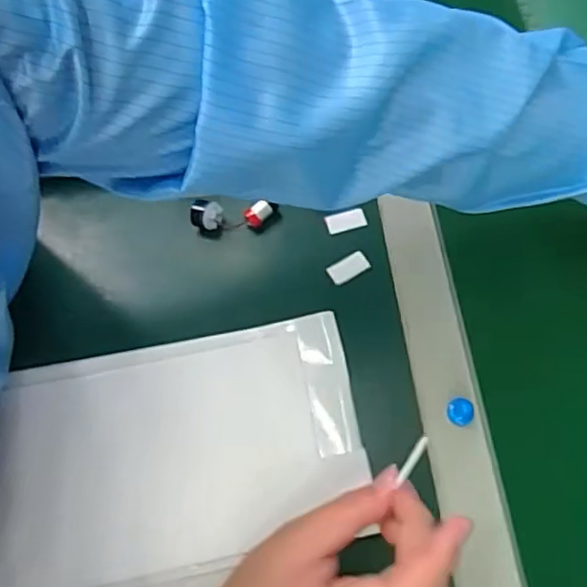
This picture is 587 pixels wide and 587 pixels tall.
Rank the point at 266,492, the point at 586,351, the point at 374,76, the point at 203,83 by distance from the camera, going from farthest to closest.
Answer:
the point at 586,351
the point at 266,492
the point at 374,76
the point at 203,83

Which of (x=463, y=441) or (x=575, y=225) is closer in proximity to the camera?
(x=463, y=441)

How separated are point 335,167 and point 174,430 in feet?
0.744

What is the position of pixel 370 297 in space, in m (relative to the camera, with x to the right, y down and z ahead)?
(0.060, 0.002, 0.457)

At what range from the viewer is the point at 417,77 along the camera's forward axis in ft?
0.956

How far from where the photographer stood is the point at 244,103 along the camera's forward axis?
260mm

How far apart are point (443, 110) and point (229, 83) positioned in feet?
0.371

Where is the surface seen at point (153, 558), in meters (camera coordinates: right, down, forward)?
(-0.084, 0.162, 0.393)

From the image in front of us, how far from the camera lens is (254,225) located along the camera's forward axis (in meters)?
0.475

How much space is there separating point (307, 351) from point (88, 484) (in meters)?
0.166

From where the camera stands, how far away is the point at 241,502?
15.76 inches

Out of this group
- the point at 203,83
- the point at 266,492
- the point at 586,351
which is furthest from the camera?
the point at 586,351

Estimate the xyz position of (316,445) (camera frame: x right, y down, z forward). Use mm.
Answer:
(17, 99, 404)

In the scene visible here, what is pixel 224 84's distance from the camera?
255 mm

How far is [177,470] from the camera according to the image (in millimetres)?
417

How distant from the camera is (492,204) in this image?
15.30 inches

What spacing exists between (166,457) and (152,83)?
0.262 m

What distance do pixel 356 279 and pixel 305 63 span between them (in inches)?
8.40

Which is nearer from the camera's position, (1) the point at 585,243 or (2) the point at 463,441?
(2) the point at 463,441

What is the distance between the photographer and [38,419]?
436mm

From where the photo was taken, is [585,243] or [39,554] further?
[585,243]

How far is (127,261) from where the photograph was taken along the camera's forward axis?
1.687ft
